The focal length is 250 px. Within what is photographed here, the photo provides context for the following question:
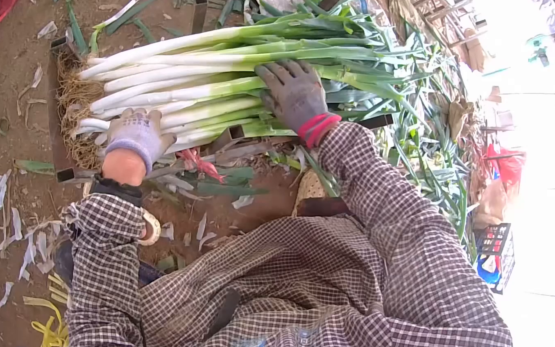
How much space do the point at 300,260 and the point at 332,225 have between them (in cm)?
11.5

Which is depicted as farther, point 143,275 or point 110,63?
point 110,63

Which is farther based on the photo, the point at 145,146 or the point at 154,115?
the point at 154,115

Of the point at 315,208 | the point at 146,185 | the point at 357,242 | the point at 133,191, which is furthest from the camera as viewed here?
the point at 315,208

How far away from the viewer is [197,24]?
1.502 feet

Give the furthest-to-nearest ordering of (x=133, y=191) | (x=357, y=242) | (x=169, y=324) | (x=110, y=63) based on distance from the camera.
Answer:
(x=357, y=242) > (x=110, y=63) > (x=169, y=324) > (x=133, y=191)

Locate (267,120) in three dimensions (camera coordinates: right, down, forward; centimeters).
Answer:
(-2.0, -11.3, 53.4)

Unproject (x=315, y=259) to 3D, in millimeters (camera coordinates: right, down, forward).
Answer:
(92, 199, 564)

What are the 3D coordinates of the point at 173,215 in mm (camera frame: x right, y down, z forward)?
(-318, 128, 718)

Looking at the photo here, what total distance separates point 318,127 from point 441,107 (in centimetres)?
143.3

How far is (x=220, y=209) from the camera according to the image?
2.550ft

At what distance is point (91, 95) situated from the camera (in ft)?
1.216

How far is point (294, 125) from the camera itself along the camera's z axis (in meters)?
0.421

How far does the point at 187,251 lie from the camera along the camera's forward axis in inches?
28.79

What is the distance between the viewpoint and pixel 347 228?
555 mm

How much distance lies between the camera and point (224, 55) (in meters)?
0.428

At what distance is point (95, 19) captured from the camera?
0.608 meters

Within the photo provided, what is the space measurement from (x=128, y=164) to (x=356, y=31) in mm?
581

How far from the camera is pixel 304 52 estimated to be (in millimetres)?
421

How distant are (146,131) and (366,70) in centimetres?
46.3

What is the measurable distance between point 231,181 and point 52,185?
599mm

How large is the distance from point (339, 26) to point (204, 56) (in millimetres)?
326

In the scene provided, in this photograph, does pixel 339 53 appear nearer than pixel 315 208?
Yes
